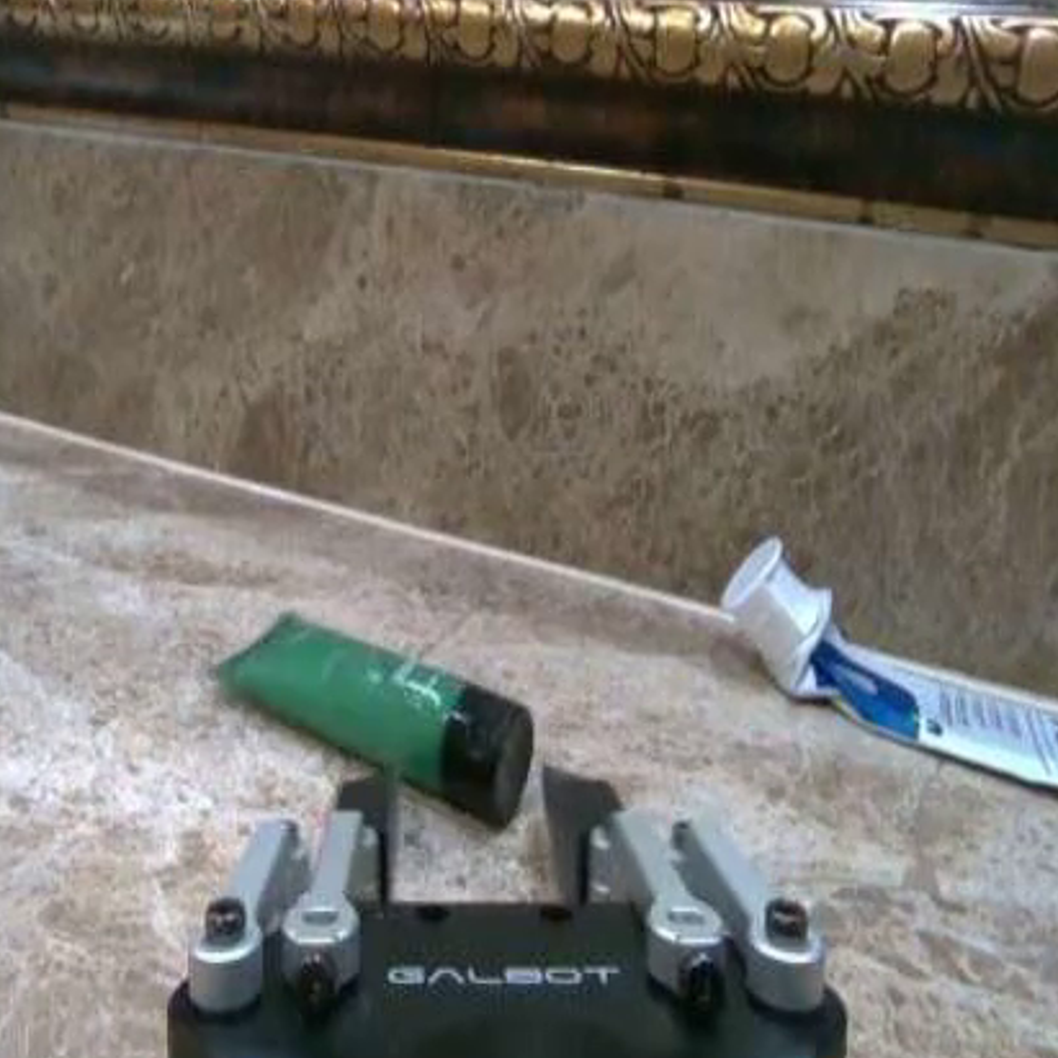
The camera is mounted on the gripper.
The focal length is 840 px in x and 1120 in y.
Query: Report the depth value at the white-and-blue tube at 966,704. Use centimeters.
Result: 30.3 cm
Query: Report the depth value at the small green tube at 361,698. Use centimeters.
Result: 24.1 cm
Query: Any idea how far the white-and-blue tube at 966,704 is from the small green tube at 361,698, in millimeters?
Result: 224 mm
